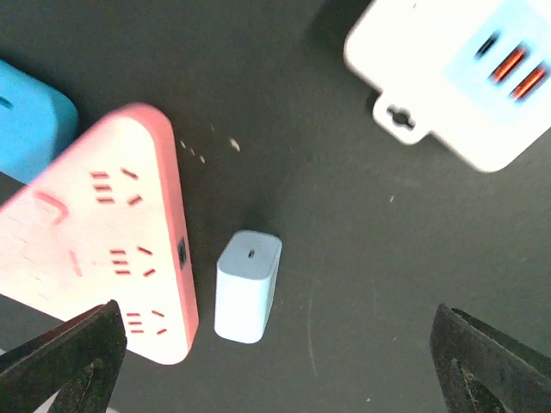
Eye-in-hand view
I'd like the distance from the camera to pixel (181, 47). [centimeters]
16

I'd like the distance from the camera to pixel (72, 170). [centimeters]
15

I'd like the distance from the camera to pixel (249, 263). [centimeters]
17

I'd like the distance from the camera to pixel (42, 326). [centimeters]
27

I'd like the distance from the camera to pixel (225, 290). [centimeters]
16

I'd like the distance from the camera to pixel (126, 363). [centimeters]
27

